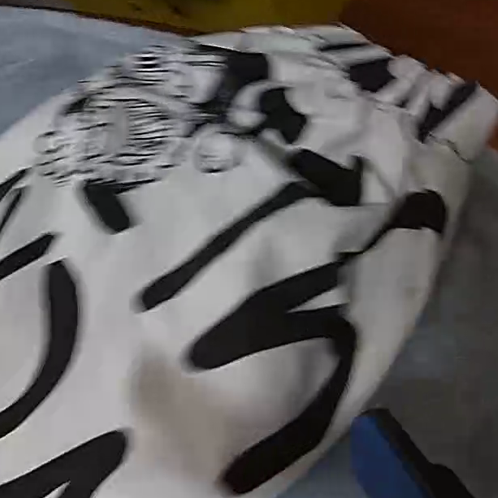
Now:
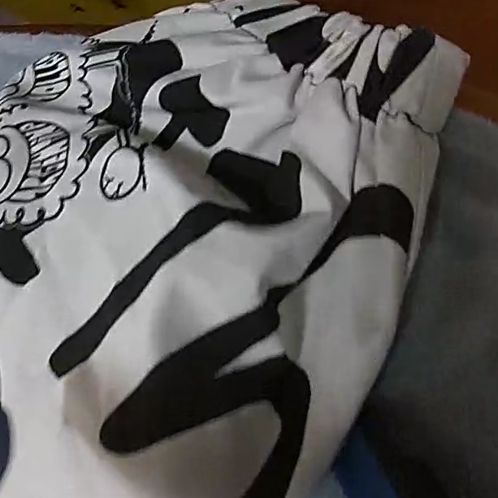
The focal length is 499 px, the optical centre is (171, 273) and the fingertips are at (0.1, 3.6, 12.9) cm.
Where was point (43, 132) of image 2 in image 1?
[146, 109]
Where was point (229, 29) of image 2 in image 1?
[314, 54]
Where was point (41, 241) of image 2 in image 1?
[137, 199]
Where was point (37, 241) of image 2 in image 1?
[133, 199]
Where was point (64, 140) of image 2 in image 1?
[166, 119]
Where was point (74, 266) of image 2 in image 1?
[168, 221]
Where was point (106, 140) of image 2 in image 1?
[205, 125]
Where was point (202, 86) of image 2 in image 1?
[288, 96]
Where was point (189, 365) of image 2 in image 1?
[270, 302]
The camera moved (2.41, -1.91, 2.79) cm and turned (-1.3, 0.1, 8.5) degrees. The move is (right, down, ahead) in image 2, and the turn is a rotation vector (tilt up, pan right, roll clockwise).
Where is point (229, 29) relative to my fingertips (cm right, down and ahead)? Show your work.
Same point in image 1: (314, 54)
Lens distortion: too large to triangulate
Depth ≈ 14.4 cm
Right of the camera ≈ 1.9 cm
Down from the camera ≈ -7.7 cm
Offset = (right, down, depth) - fingertips = (1.9, -7.7, 14.4) - (0.1, 3.6, 12.9) = (1.8, -11.3, 1.5) cm
Between the fingers? no
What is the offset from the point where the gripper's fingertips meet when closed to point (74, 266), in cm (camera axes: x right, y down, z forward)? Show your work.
Same point in image 1: (168, 221)
Lens distortion: small
Without the rotation = (168, 221) rotated by (1.3, -0.1, -8.5) degrees = (159, 211)
Parallax in x = 159 - 74 = 85 px
Pixels from centre = 159 - 171 = -12 px
Depth = (focal length · move right - pixels from centre · move ahead) / parallax = (499 · 2.41 - (-12) · 2.79) / 85 = (1202.59 - (-33.48)) / 85 = 1236.07 / 85 = 14.5 cm
Right of the camera = (x - centre x) · depth / focal length = (74 - 171) · 14.5 / 499 = -2.8 cm
Down from the camera = (y - centre y) · depth / focal length = (266 - 273) · 14.5 / 499 = -0.2 cm
Offset = (right, down, depth) - fingertips = (-2.8, -0.2, 14.5) - (0.1, 3.6, 12.9) = (-2.9, -3.8, 1.6) cm
Between the fingers? no
